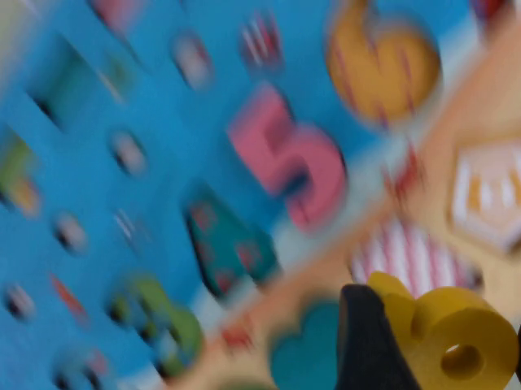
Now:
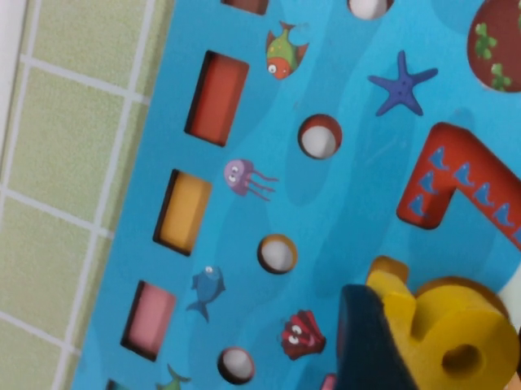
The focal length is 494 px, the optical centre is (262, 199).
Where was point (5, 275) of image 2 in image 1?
out of view
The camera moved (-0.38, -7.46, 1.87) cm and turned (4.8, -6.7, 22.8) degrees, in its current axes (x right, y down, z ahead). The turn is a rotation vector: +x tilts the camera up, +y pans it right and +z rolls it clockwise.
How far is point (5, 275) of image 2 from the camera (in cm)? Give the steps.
Match in image 1: out of view, so can't triangulate
Depth by eye ≈ 20.2 cm
